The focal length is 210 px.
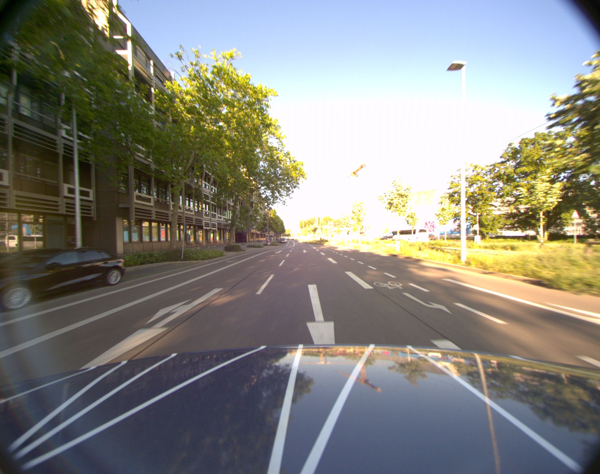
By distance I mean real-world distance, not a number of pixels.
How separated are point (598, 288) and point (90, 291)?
46.2ft

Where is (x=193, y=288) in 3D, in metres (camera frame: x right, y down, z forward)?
(-3.91, 1.77, 7.64)

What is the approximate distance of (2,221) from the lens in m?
14.1

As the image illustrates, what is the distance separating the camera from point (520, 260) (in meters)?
6.97

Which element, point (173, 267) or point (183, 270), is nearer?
point (183, 270)

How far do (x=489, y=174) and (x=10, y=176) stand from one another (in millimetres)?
55958

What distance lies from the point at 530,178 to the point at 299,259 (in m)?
35.9

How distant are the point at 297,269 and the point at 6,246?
23284 mm

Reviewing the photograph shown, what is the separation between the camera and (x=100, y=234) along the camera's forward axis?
53.5 ft

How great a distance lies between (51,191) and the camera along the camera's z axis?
47.0 feet

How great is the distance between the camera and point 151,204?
62.5 ft

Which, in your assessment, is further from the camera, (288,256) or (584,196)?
(584,196)

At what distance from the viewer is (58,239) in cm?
1636

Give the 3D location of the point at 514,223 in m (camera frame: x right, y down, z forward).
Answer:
(37.22, -2.74, 36.84)

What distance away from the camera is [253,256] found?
20339 millimetres

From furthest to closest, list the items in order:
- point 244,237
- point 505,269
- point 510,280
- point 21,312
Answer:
point 244,237, point 505,269, point 510,280, point 21,312

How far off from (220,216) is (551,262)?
39965 mm

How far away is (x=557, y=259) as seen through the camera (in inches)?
239

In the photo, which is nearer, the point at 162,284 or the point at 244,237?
the point at 162,284

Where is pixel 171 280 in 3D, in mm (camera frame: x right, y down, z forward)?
(-5684, 1806, 9244)

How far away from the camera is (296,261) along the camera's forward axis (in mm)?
14641

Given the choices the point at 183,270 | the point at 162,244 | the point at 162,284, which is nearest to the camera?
the point at 162,284

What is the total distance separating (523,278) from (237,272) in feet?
36.0
